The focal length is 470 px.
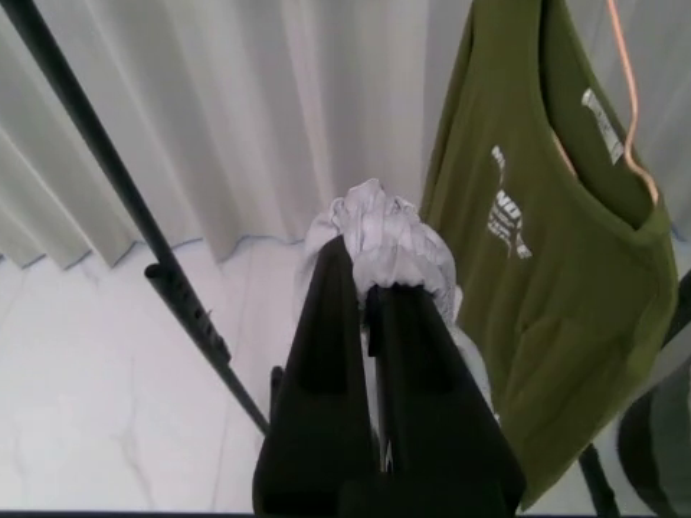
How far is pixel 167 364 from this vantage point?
1331 mm

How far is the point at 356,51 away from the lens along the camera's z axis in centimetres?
101.7

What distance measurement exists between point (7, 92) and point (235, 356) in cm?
88.4

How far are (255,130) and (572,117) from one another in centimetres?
91.9

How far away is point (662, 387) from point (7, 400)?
1.661 m

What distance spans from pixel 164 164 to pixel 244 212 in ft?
1.044

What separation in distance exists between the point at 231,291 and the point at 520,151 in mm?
1161

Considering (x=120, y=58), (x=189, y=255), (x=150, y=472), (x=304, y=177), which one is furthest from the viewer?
(x=189, y=255)

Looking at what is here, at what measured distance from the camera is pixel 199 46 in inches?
39.57

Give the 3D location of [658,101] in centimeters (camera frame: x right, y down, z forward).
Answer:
(74.0, -37.4, 114.0)

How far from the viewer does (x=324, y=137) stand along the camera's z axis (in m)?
1.182

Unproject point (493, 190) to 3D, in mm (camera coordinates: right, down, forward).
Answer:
(164, -76, 530)

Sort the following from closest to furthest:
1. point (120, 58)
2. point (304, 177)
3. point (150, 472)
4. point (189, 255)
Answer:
point (120, 58) < point (150, 472) < point (304, 177) < point (189, 255)

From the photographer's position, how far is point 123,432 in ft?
3.979

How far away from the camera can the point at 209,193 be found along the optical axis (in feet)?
4.424

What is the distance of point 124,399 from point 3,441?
0.344 meters

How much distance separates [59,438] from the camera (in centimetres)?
121.5

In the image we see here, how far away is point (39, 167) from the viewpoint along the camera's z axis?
1219 mm

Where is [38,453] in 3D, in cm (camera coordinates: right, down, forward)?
(-82.4, 52.5, 119.2)

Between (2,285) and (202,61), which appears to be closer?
(202,61)

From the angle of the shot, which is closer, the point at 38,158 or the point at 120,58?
the point at 120,58

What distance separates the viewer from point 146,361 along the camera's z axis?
4.390 ft

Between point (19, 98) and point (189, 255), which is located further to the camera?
point (189, 255)
